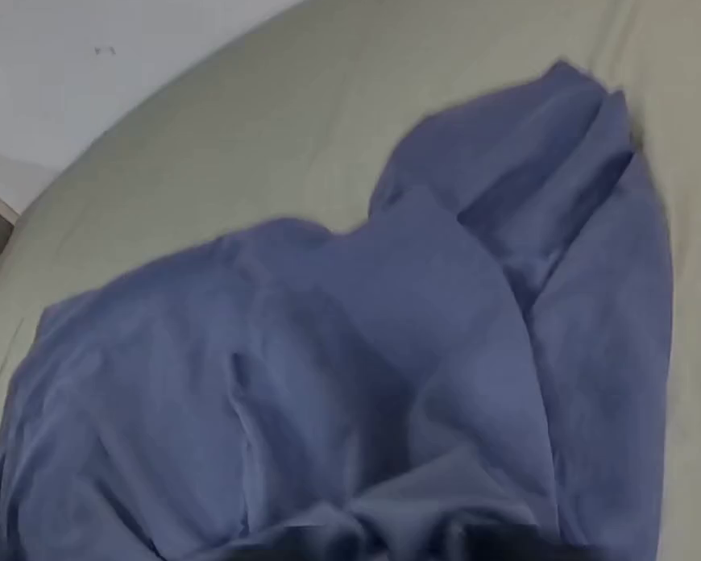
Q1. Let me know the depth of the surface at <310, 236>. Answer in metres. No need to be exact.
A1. I'd estimate 0.30 metres.

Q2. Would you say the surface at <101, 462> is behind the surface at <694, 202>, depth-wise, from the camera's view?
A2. Yes

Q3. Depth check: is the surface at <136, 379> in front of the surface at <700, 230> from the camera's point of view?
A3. No

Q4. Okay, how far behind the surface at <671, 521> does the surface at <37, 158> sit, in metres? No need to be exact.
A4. 0.96 metres more distance.

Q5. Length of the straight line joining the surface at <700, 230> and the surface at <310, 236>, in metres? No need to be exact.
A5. I'd say 0.23 metres.

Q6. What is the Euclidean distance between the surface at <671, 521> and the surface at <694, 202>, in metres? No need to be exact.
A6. It comes to 0.16 metres.

